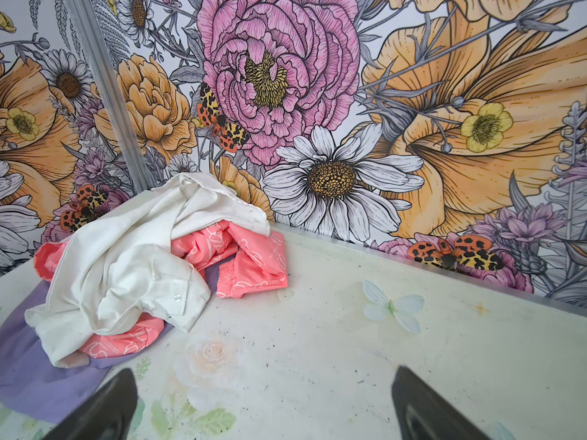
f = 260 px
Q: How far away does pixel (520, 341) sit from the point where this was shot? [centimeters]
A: 43 centimeters
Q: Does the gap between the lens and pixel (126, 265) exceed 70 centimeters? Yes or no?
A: no
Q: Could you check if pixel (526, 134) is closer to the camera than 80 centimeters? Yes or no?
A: yes
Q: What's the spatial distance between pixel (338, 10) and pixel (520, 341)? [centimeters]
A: 55 centimeters
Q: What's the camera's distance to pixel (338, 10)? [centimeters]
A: 43 centimeters
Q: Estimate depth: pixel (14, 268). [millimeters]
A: 555 millimeters
